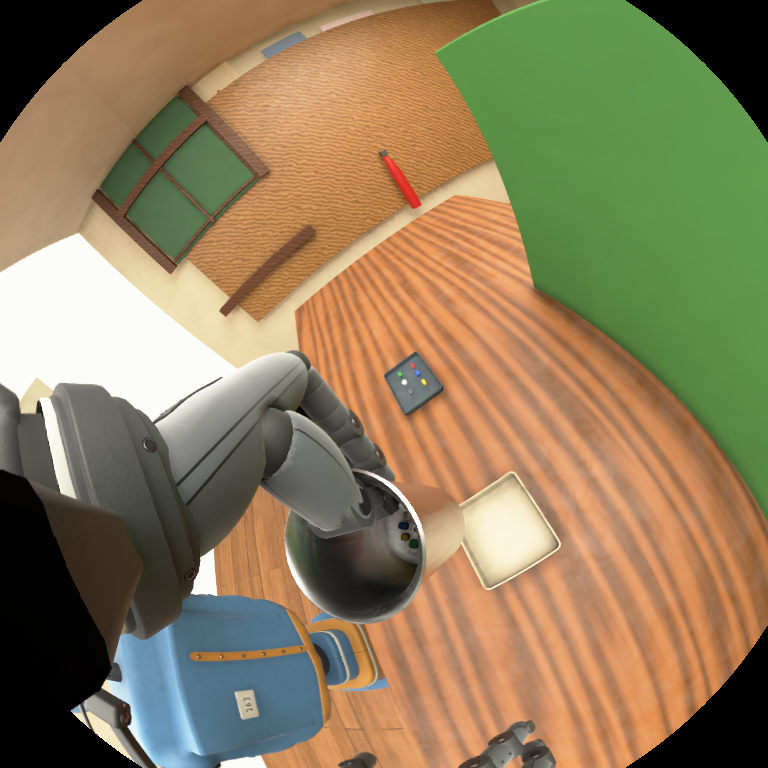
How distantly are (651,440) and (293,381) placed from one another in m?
0.547

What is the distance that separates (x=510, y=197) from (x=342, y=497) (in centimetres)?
62.2

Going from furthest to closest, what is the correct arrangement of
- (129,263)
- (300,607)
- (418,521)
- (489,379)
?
(129,263) > (300,607) > (489,379) > (418,521)

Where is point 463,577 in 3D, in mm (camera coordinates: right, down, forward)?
(137, 332, 374)

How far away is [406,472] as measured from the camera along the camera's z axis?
55.3 cm

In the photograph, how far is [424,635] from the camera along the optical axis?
1.103 feet

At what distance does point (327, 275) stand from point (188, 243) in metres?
1.310

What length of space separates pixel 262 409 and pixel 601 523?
1.615 feet

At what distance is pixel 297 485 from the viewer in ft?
0.269

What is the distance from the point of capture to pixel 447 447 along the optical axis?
1.754 ft

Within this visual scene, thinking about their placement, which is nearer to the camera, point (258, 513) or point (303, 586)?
point (303, 586)

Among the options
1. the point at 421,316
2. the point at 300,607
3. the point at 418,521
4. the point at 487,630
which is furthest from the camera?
the point at 300,607

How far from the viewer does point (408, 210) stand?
218.1 cm

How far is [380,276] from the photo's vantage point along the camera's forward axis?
108.2 cm

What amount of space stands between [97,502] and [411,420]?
0.609 metres

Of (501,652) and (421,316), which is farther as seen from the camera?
(421,316)

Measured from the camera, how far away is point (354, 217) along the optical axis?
2023 millimetres

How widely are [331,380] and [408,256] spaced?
620 mm

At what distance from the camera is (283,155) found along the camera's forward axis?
148.8 cm

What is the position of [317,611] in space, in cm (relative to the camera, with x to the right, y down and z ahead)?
(-38.8, 132.7, 117.3)

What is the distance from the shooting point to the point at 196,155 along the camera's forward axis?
1.196 meters

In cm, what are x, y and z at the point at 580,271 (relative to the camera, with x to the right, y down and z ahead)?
(38.7, -22.1, 40.9)
